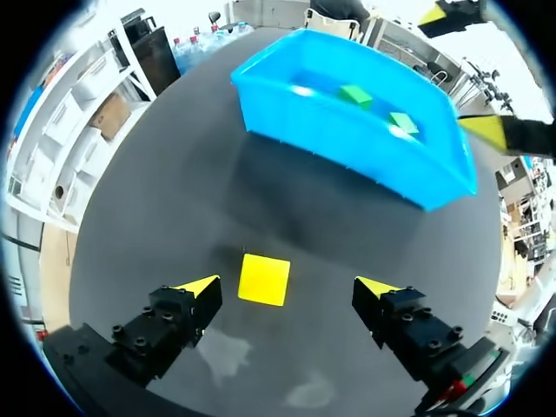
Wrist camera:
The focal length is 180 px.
Prompt: From the camera, how far is point (373, 291)? A rough figure will do. Don't use digits.
Response: Eight centimetres

Prompt: Need depth of point (181, 221) from the camera. A rough figure will do. Don't use digits.
Response: Fifteen centimetres

Prompt: Report the point-to-point distance between point (383, 331) and point (373, 291). A rough figure will do. Don't use digits.
Response: Two centimetres

Prompt: Report the depth value at point (309, 89). A rough figure will do. Don't use digits.
Response: Twenty centimetres

Prompt: Who's farther from the camera here, point (322, 125) or point (383, 331)?
Response: Point (322, 125)

Prompt: Based on this photo, what's the distance between point (172, 152) and point (181, 221)? A rough figure will do. Don't use digits.
Response: Eight centimetres

Prompt: Along the viewing direction, how far away is point (323, 182)? A rough figure will do. Don't use digits.
Response: Sixteen centimetres

